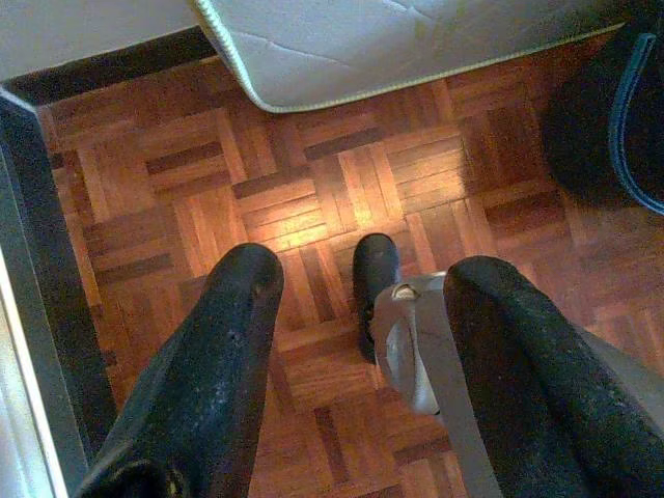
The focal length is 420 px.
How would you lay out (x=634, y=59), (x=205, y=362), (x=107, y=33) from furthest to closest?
1. (x=107, y=33)
2. (x=634, y=59)
3. (x=205, y=362)

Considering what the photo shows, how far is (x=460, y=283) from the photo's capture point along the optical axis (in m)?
0.10

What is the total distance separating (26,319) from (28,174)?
21.7 centimetres

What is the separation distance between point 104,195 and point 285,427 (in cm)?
46.6

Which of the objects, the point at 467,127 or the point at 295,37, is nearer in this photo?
the point at 295,37

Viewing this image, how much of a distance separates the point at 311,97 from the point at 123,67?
29.7 centimetres

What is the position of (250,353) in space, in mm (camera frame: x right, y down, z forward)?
(-14, 17, 71)

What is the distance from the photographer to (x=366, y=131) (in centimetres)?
64.8

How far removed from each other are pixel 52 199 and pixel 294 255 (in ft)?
1.27

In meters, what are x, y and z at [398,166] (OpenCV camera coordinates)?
(0.099, -0.131, 0.646)

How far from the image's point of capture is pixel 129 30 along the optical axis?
57.6 cm

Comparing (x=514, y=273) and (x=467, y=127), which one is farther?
(x=467, y=127)

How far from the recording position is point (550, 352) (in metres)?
0.07

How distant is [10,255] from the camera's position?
0.56m

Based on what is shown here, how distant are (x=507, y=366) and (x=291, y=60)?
481 mm

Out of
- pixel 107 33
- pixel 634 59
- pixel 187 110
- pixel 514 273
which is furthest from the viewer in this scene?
pixel 187 110

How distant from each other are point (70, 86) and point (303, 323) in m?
0.52

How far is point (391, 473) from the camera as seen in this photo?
0.65 m

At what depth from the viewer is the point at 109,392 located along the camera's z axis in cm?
64.8

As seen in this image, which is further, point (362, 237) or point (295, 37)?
point (362, 237)

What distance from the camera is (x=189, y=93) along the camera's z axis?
65.4cm

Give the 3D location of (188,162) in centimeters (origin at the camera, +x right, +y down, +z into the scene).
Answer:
(-23.0, -14.0, 65.5)

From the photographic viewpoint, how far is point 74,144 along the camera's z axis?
66.0 cm
